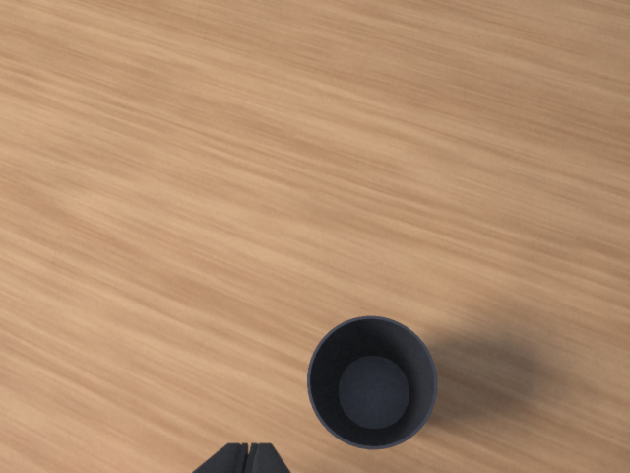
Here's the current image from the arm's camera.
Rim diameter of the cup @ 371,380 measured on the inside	50 millimetres
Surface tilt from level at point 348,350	83 degrees
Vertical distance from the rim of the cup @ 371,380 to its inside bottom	62 millimetres
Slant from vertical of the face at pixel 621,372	90 degrees
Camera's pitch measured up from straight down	20 degrees
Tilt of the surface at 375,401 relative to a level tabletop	0 degrees
